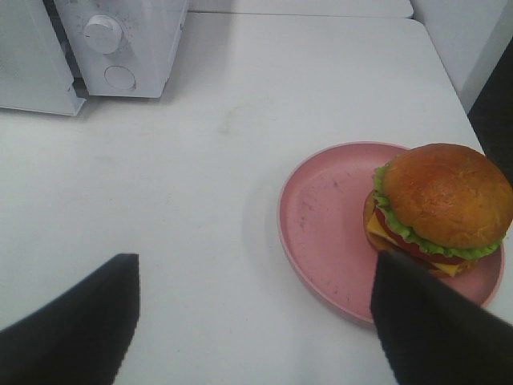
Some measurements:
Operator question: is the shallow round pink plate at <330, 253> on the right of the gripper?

yes

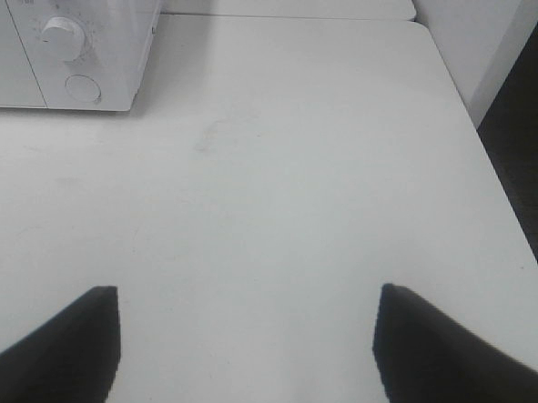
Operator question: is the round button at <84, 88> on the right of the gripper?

no

